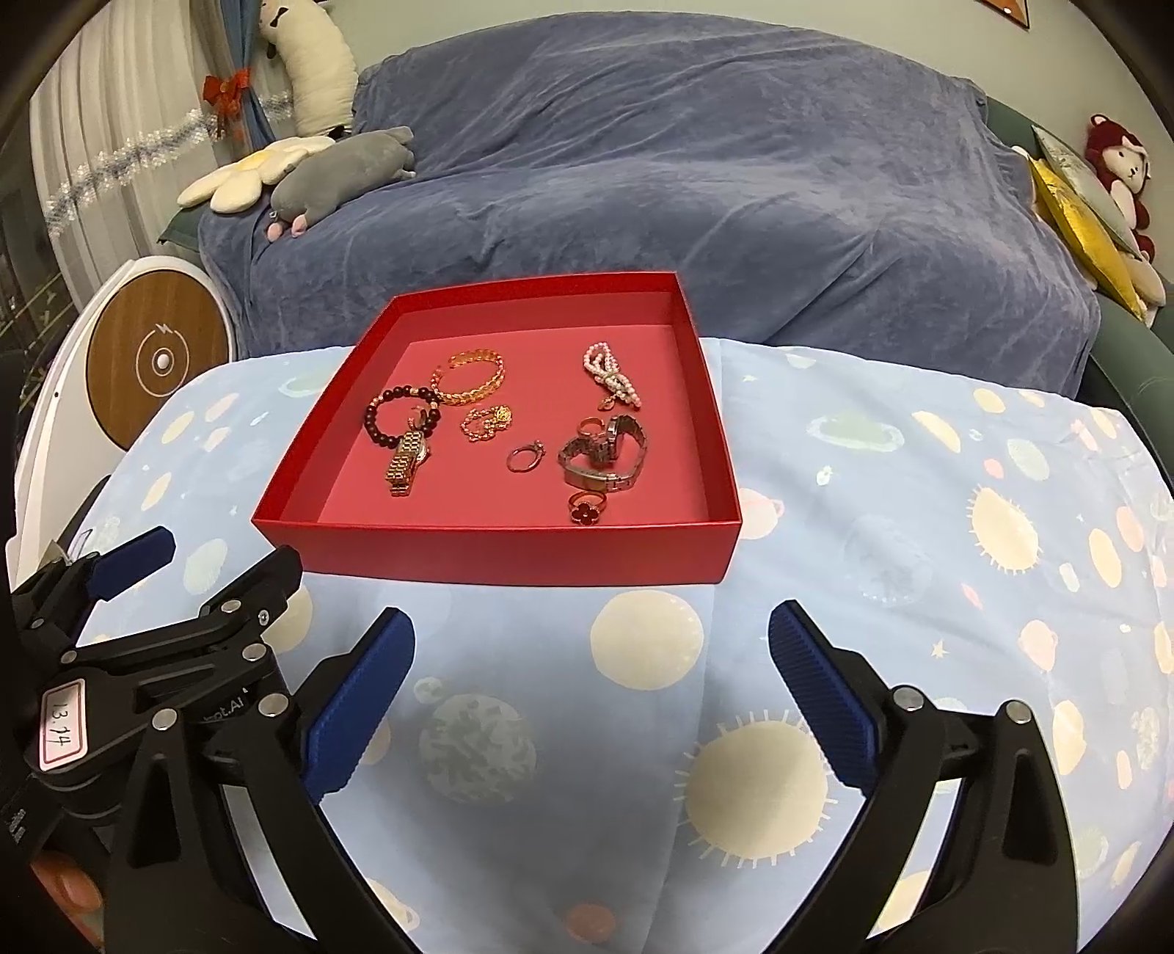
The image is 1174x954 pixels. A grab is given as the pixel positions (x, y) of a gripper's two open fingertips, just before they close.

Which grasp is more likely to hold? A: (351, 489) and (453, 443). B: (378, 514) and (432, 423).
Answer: B

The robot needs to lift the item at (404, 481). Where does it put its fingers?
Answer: [[384, 468], [440, 461]]

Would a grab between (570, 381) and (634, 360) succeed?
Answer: Yes

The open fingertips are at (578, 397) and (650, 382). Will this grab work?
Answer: Yes

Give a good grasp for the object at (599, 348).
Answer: [[583, 387], [635, 374]]

